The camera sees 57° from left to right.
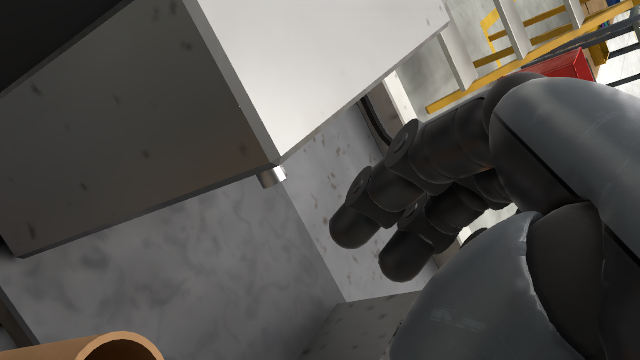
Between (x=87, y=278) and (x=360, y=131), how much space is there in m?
0.514

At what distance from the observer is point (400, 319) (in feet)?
1.935

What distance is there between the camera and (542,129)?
10.3cm

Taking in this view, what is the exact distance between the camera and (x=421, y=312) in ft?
0.311

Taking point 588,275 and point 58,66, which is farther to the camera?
point 58,66

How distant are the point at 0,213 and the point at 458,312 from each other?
0.391 m

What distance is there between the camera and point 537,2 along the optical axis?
5614mm

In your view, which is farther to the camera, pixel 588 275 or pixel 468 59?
pixel 468 59

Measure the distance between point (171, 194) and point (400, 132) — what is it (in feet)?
0.544

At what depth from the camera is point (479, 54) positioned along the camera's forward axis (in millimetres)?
3961

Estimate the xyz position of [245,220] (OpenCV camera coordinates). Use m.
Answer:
(-0.077, 0.042, 0.610)

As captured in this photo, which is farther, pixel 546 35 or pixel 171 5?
pixel 546 35

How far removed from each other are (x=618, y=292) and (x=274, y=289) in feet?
1.845

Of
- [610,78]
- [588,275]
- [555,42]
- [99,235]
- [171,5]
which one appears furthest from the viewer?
[610,78]

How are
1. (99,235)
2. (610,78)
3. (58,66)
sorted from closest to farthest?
(58,66) < (99,235) < (610,78)

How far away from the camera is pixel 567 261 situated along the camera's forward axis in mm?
80

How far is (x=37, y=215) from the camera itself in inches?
14.91

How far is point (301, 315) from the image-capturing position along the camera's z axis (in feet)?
2.098

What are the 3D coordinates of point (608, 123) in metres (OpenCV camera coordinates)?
(0.045, -0.009, 0.092)

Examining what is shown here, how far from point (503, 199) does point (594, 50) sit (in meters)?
6.170

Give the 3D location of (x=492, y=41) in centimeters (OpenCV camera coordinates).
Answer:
(124.1, -99.6, 424.9)

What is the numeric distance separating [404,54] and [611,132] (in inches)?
12.49

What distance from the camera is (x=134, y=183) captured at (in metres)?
0.320
